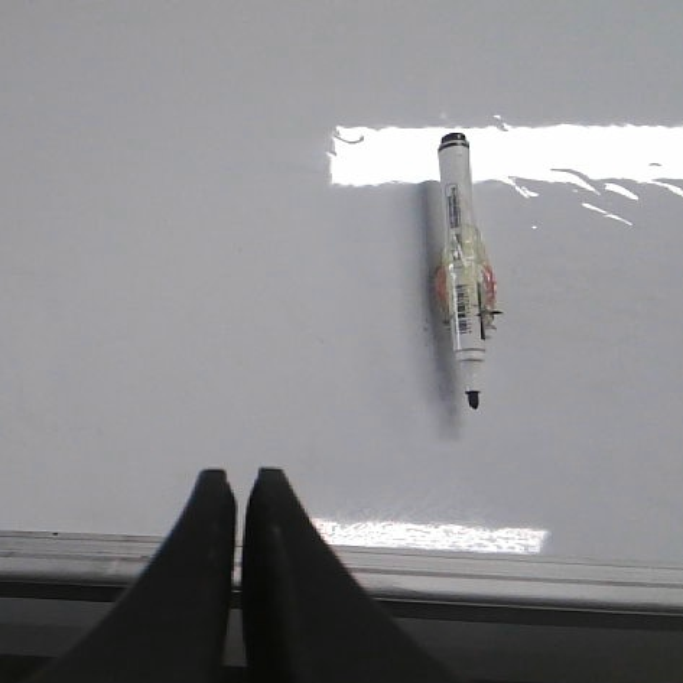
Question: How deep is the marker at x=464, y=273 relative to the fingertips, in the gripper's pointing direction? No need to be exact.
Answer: about 22 cm

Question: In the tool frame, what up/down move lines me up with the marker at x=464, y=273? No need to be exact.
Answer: 3 cm down

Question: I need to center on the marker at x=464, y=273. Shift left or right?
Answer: right

